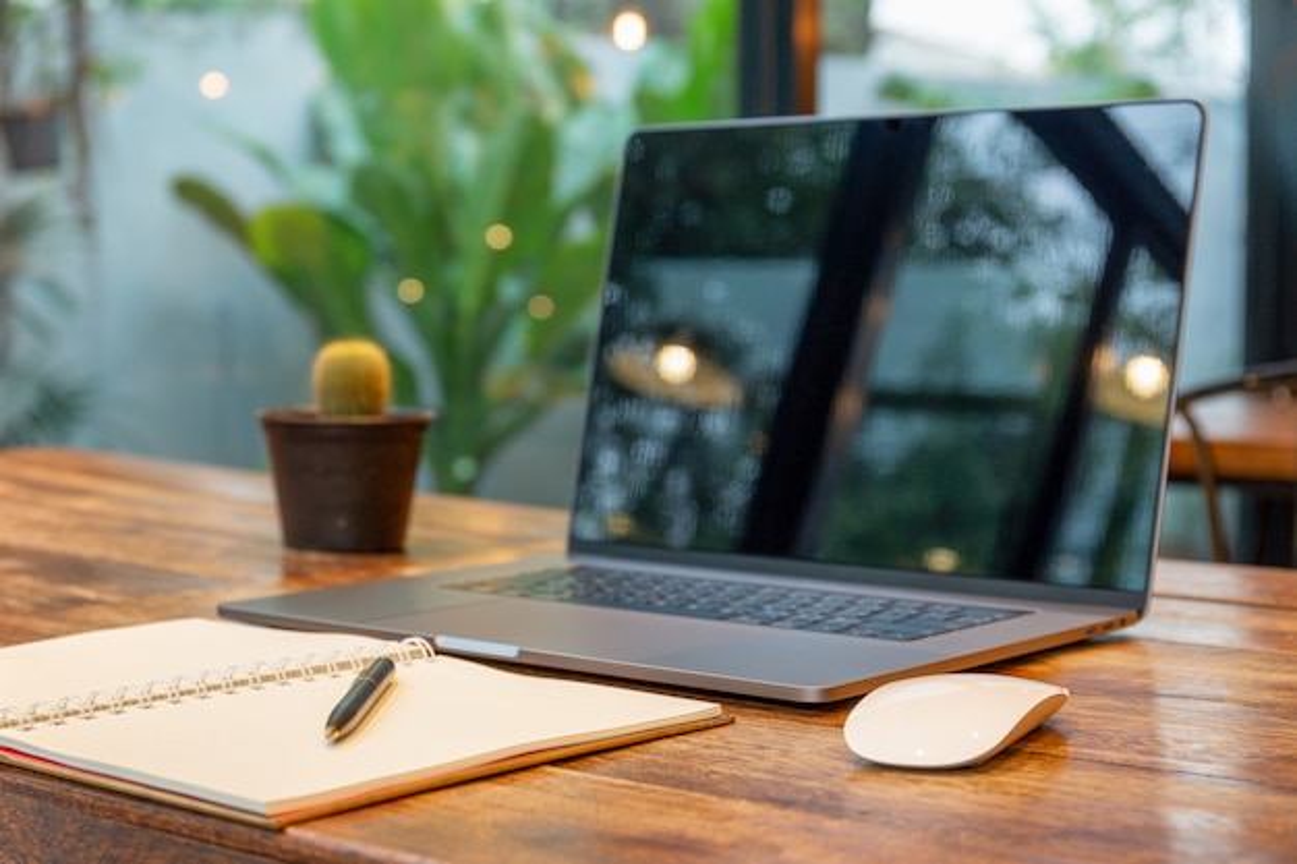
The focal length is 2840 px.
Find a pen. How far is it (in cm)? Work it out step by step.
Position in the image: (359, 699)
Edges: (328, 738), (390, 661)
Size in pixels = sqrt((390 - 328)**2 + (738 - 661)**2) = 99 px
Actual size ~ 4.1 cm
Depth = focal length * actual size / size in pixels = 2840 * 4.1 / 99 = 117.6 cm
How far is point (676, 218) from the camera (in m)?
1.631
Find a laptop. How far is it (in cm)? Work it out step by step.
Position in the image: (850, 409)
Edges: (228, 616), (1198, 185)
Size in pixels = sqrt((1198 - 228)**2 + (616 - 185)**2) = 1061 px
Actual size ~ 56.0 cm
Depth = focal length * actual size / size in pixels = 2840 * 56.0 / 1061 = 149.9 cm
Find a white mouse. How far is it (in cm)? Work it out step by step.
Position in the image: (947, 720)
Edges: (844, 734), (1065, 701)
Size in pixels = sqrt((1065 - 844)**2 + (734 - 701)**2) = 223 px
Actual size ~ 9.1 cm
Depth = focal length * actual size / size in pixels = 2840 * 9.1 / 223 = 115.9 cm
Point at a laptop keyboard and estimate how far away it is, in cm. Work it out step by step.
Position in the image: (746, 603)
Edges: (456, 583), (1016, 616)
Size in pixels = sqrt((1016 - 456)**2 + (616 - 583)**2) = 561 px
Actual size ~ 28.1 cm
Depth = focal length * actual size / size in pixels = 2840 * 28.1 / 561 = 142.3 cm
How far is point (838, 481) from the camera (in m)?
1.529
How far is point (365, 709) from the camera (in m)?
1.175
